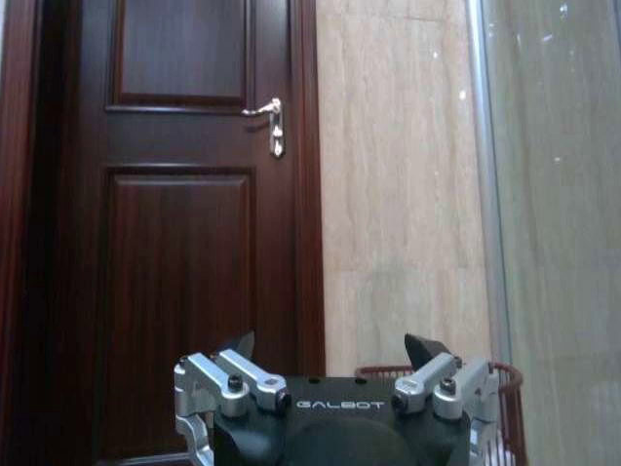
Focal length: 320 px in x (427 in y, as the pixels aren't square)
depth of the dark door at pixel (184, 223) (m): 0.97
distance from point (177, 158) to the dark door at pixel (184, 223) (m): 0.16
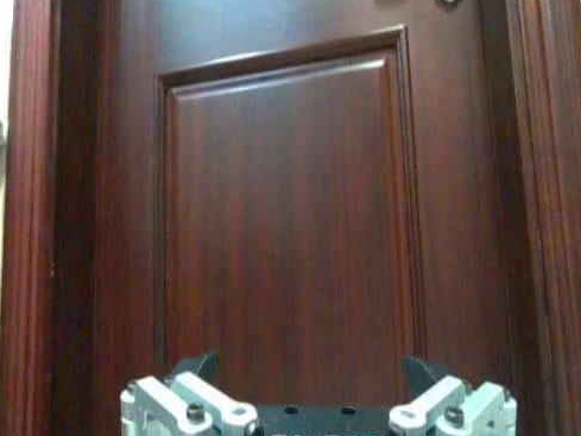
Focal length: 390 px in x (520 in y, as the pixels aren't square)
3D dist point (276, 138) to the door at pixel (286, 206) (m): 0.09
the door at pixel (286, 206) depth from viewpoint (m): 0.65
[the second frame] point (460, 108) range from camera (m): 0.61
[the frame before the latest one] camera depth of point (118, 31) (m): 1.01
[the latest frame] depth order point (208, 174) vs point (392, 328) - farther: point (208, 174)
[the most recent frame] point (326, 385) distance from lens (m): 0.61
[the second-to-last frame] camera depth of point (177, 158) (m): 0.99
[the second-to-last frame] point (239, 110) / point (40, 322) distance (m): 0.71
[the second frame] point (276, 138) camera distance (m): 0.67
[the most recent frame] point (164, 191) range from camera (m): 0.70
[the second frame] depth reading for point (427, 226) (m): 0.60
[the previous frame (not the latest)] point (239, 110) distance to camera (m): 1.03
